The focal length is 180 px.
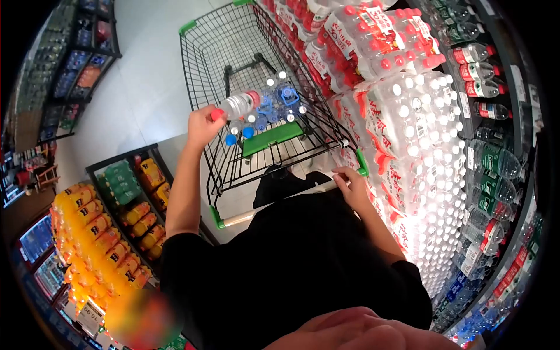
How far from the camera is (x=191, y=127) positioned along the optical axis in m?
0.38

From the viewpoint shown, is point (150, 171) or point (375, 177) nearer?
point (375, 177)

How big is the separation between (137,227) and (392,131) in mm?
1423

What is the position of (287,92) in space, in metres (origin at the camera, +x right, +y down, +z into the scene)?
(0.058, -0.333, 0.693)

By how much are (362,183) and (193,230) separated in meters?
0.42

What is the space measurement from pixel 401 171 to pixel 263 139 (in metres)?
0.56

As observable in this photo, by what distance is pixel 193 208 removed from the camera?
37.4cm

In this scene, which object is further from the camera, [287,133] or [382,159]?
[287,133]

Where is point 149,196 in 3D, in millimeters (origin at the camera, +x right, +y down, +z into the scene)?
(-1013, 195, 1198)

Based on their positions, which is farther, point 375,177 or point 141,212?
point 141,212

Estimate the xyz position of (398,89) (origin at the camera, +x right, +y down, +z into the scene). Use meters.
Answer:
(0.329, -0.220, 0.352)

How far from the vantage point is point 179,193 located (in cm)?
36.1

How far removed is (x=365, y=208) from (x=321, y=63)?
1.834 ft

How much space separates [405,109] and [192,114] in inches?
21.63

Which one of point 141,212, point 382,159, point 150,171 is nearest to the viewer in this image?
point 382,159

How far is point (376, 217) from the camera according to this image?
0.40 m

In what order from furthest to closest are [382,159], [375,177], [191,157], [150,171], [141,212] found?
1. [150,171]
2. [141,212]
3. [375,177]
4. [382,159]
5. [191,157]

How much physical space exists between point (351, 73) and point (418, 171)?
1.232ft

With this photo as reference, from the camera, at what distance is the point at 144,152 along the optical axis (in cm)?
126.5

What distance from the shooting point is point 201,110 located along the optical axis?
0.37 m

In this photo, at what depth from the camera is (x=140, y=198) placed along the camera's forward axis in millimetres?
1068

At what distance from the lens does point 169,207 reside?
36.8 centimetres

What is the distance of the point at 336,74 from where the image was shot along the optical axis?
0.62 m
